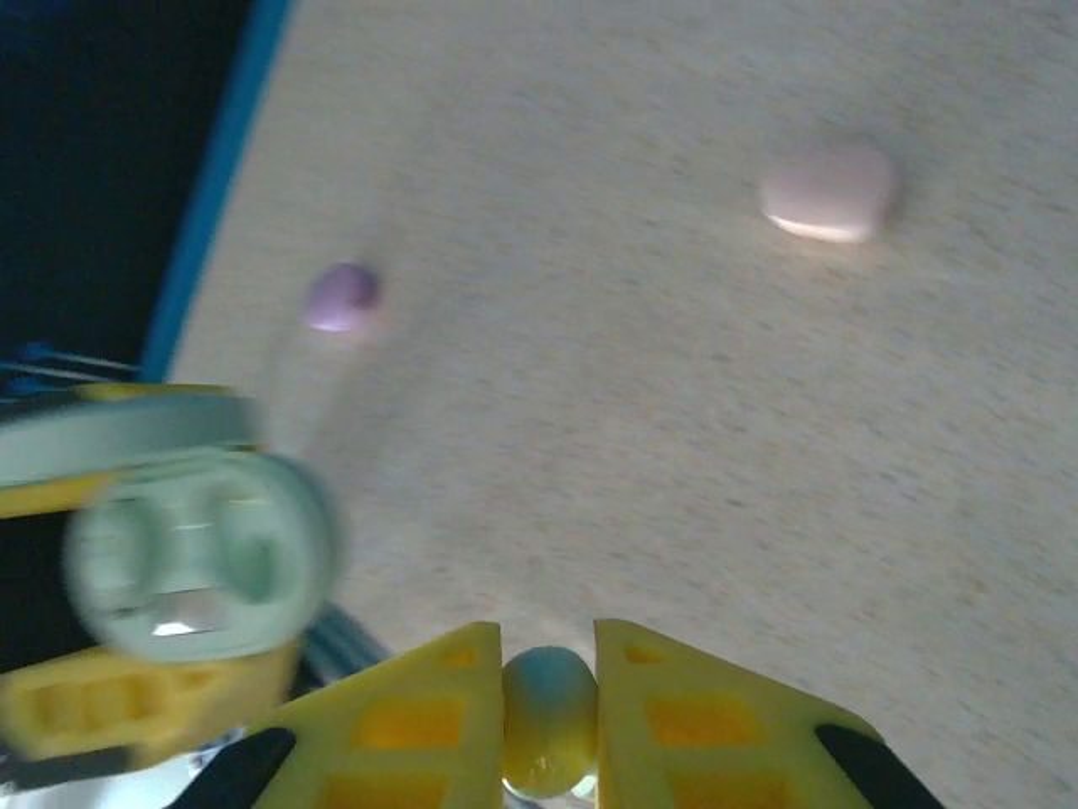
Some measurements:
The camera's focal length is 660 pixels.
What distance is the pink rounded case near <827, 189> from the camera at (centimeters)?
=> 29.9 cm
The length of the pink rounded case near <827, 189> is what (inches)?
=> 2.4 in
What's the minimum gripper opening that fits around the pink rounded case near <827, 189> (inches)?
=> 1.6 in
